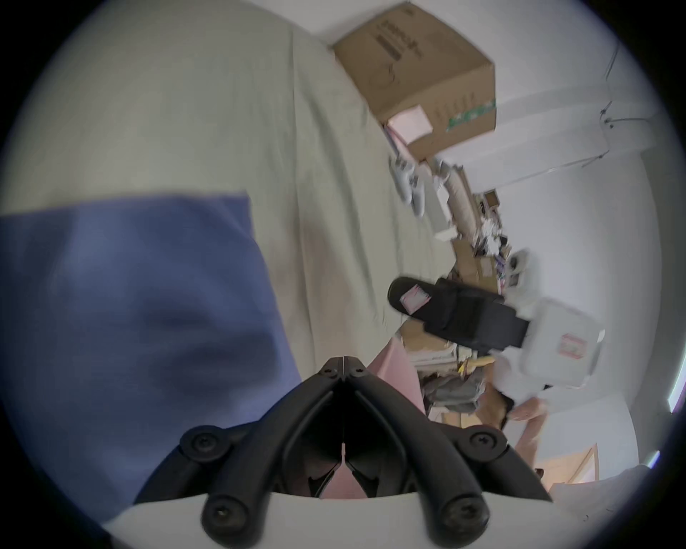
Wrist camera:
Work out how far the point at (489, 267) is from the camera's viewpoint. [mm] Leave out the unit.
1249
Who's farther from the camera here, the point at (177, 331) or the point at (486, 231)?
point at (486, 231)
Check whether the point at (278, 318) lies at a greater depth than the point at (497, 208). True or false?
false
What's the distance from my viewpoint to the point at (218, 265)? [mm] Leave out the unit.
119
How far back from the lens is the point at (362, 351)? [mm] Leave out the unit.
222
